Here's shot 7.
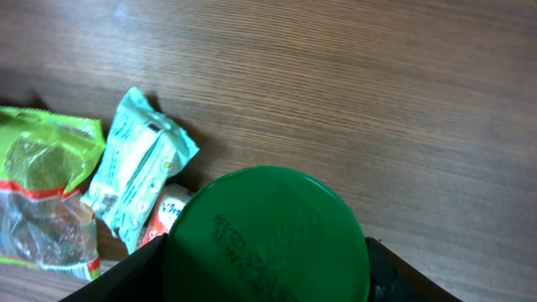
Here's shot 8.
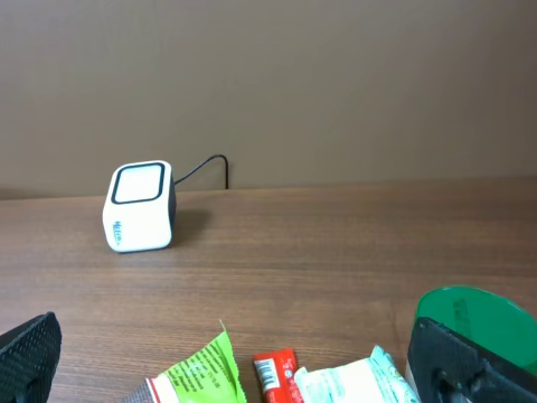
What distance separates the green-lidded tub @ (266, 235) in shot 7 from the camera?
about 80 mm

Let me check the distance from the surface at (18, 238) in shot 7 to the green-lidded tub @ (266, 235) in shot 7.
about 257 mm

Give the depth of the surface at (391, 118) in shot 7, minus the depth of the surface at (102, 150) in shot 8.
-400 mm

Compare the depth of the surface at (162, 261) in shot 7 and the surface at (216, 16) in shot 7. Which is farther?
the surface at (216, 16) in shot 7

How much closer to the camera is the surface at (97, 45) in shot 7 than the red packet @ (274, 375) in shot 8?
54 mm

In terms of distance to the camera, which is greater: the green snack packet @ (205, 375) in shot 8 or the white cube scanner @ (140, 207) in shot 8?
the white cube scanner

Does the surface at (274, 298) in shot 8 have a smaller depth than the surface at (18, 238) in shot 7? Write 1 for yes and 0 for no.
0

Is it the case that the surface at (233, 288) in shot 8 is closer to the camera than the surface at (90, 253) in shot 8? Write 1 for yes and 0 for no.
1

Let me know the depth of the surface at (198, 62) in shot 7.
about 234 mm

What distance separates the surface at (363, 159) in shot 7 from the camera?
about 240 mm

